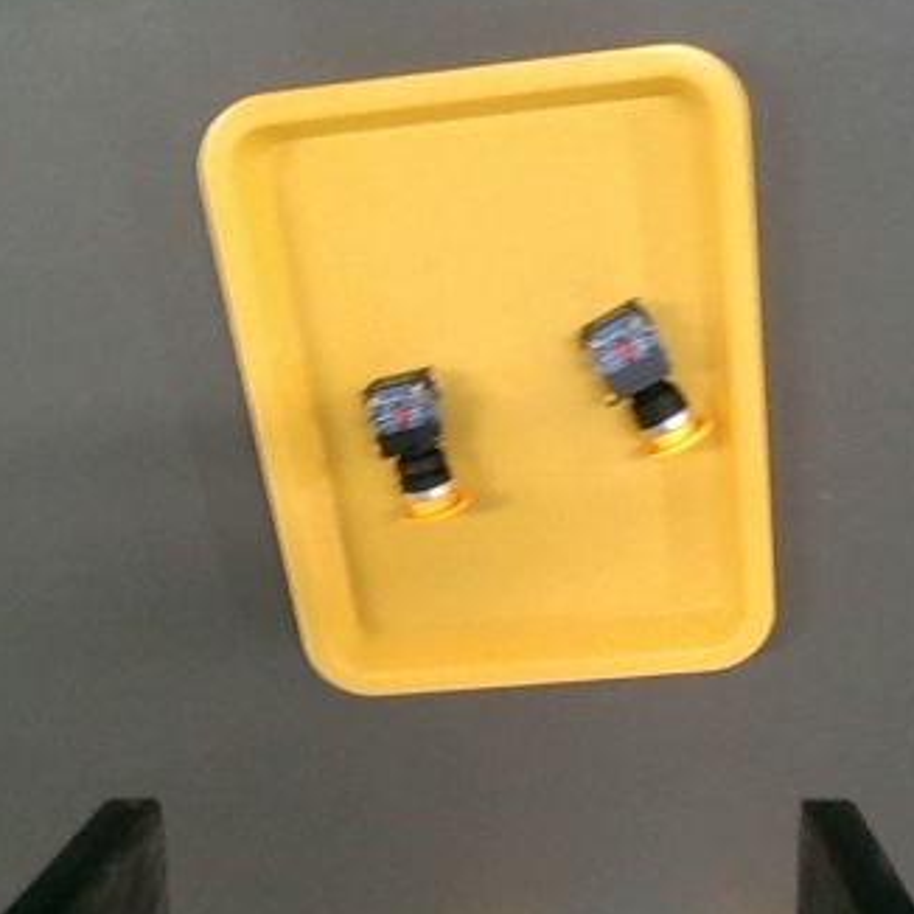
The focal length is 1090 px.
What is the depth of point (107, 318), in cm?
59.1
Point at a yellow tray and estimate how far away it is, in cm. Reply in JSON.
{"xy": [447, 217], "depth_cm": 56.1}
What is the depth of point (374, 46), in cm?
53.6
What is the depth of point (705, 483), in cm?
60.3
